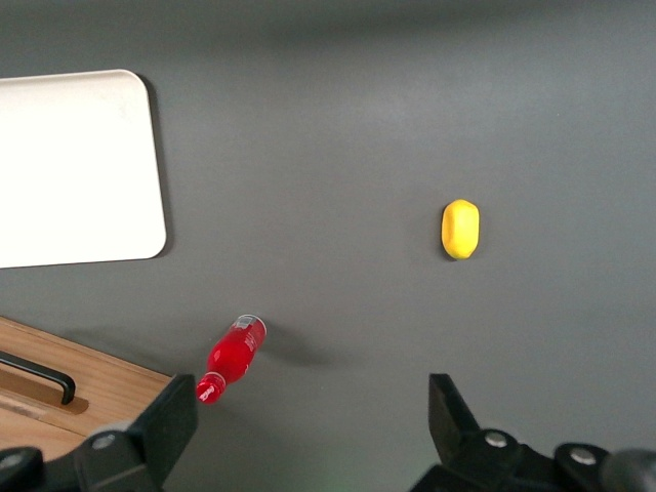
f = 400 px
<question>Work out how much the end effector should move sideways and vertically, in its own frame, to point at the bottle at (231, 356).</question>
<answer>Left by 11.9 centimetres, down by 12.6 centimetres.</answer>
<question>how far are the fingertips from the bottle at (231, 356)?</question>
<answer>Approximately 36.7 centimetres.</answer>
